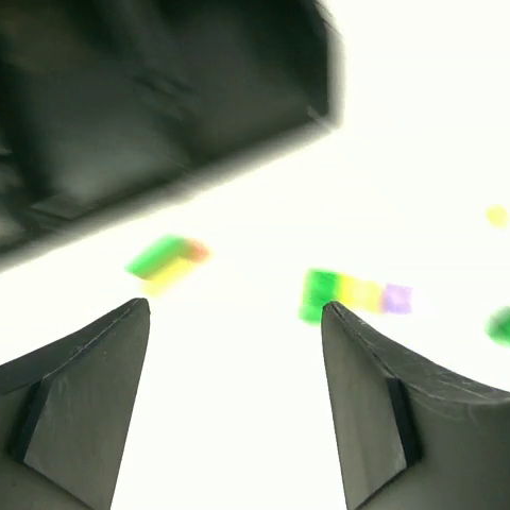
**Question:** If your gaze crosses the photo side to side and lands on the green brick seen at (170, 247) earlier than the green lego seen at (321, 284), which edge is it heading toward, left or right? Format: JSON
**Answer:** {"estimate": "right"}

**Question:** Which way would you flick the green lego seen at (321, 284), left or right from the camera's view, to widen its gap to the green brick seen at (170, 247)? Format: JSON
**Answer:** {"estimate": "right"}

